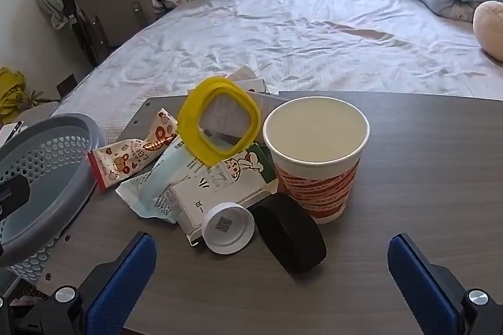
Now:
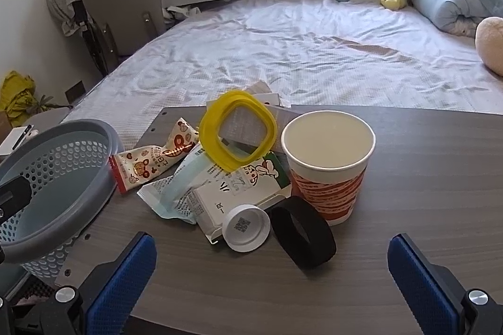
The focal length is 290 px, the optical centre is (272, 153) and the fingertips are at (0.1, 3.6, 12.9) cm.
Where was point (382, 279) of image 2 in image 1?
[377, 283]
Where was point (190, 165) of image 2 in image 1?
[169, 160]
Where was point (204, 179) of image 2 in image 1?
[184, 174]
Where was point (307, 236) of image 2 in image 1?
[294, 238]
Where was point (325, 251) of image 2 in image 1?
[313, 257]
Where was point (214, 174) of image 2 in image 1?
[195, 169]
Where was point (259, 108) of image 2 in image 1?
[241, 96]
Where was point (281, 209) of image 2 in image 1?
[265, 208]
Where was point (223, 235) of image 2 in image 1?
[203, 236]
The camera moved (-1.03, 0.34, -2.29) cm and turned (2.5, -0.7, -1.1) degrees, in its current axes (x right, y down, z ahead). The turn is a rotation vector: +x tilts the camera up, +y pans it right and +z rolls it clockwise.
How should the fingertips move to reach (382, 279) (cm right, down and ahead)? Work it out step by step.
Match in image 1: (377, 283)
Lens distortion: noticeable, but triangulation still works here
Corrected for the turn = (377, 283) rotated by (-2.5, 0.7, 1.1) degrees = (381, 301)
Parallax in y = 301 − 279 = 22 px
Pixels from centre = 301 − 153 = 148 px
Depth = (focal length × move down − pixels from centre × move ahead) / parallax = (290 × 0.34 − 148 × (-2.29)) / 22 = (98.6 − (-338.92)) / 22 = 437.52 / 22 = 19.9 cm
Right of the camera ≈ 8.6 cm
Down from the camera ≈ 9.8 cm
Offset = (right, down, depth) − fingertips = (8.6, 9.8, 19.9) − (0.1, 3.6, 12.9) = (8.5, 6.2, 7.0) cm
Is that point where the fingertips would close? no
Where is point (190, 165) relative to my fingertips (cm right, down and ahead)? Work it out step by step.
Match in image 1: (169, 160)
Lens distortion: too large to triangulate
Depth ≈ 27.2 cm
Right of the camera ≈ -7.9 cm
Down from the camera ≈ 1.1 cm
Offset = (right, down, depth) − fingertips = (-7.9, 1.1, 27.2) − (0.1, 3.6, 12.9) = (-8.0, -2.5, 14.3) cm
Is that point where the fingertips would close? no
